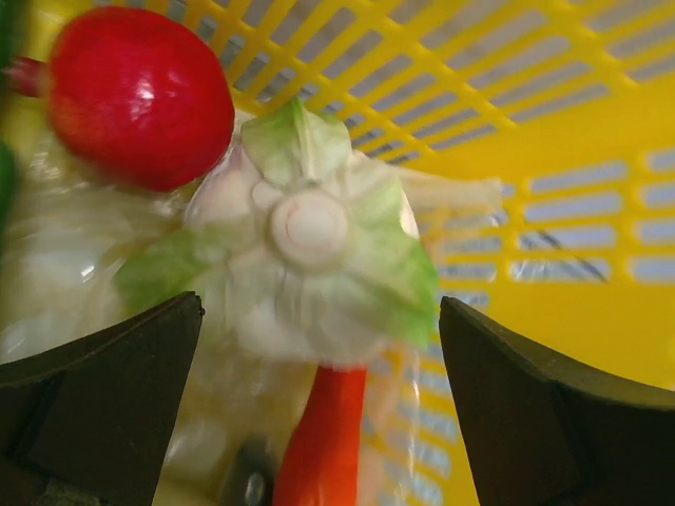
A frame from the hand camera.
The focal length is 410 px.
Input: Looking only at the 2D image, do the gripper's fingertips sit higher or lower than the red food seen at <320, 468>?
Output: In the 2D image, the gripper's fingertips appear higher than the red food seen at <320, 468>.
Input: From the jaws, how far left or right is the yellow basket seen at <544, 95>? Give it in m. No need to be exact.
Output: Just about 0.09 m to the right.
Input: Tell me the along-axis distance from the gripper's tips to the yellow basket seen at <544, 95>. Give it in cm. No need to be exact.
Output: Something like 8 cm.
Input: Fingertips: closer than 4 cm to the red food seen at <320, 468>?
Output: no
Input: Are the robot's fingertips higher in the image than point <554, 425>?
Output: Yes.
